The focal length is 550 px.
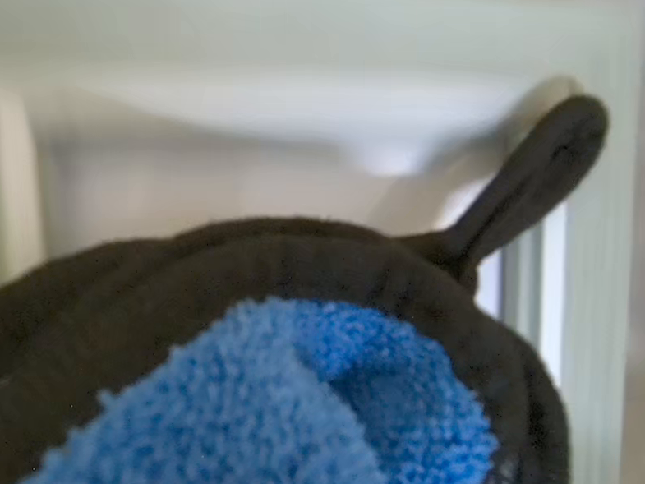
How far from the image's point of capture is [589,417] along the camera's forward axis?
152 millimetres

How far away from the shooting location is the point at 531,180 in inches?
4.07

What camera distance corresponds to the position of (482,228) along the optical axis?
0.099 m

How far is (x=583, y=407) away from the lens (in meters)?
0.151

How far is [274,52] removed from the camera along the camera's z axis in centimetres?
9.7

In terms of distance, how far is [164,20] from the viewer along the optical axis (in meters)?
0.087

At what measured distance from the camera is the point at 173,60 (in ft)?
0.287

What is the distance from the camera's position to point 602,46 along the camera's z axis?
0.478 feet
